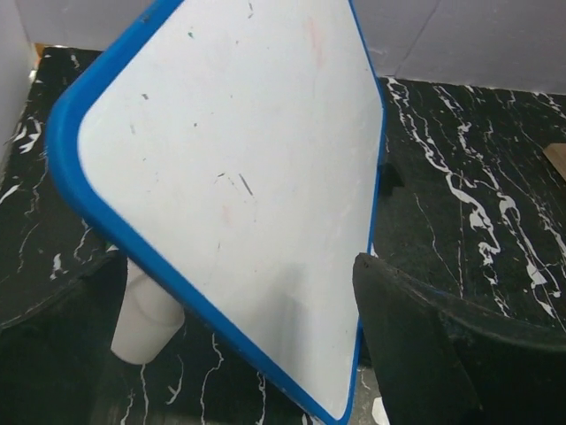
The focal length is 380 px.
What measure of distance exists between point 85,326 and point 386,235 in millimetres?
260

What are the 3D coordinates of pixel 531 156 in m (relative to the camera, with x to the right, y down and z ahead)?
(0.267, -0.061, 0.439)

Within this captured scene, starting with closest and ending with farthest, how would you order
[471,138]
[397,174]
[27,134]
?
[27,134] < [397,174] < [471,138]

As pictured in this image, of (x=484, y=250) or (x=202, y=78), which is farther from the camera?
(x=484, y=250)

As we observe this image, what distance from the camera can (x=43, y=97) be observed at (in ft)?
1.034

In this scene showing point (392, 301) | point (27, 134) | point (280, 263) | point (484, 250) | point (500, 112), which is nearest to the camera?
point (392, 301)

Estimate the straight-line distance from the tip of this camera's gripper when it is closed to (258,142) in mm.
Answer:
51

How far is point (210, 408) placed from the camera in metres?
0.214

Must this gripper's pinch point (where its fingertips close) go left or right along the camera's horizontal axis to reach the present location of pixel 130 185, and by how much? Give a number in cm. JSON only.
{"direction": "left", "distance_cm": 2.2}

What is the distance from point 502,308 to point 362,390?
0.141m

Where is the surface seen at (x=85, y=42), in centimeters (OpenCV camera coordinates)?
(-19.8, -17.1, 36.4)

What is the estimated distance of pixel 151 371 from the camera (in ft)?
0.711

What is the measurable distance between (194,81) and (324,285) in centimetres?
12.8

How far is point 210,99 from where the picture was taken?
135 mm

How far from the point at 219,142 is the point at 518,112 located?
47.0cm

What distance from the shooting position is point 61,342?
9.1 centimetres

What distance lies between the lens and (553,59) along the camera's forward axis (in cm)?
48.6

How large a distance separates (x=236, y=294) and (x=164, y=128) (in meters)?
0.061

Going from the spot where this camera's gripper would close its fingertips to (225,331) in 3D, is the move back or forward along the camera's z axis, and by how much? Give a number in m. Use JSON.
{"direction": "back", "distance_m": 0.022}

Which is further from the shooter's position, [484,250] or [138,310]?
[484,250]

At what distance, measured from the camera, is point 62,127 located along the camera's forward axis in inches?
3.25

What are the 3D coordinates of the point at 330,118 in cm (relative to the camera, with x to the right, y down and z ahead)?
(3.0, -6.0, 25.0)

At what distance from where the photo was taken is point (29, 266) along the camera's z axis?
23.2 centimetres

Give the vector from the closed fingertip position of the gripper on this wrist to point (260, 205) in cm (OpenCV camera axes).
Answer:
(0.9, -2.2, 0.8)

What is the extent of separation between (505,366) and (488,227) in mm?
326

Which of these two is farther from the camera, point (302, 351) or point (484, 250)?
point (484, 250)

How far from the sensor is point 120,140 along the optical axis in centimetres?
9.6
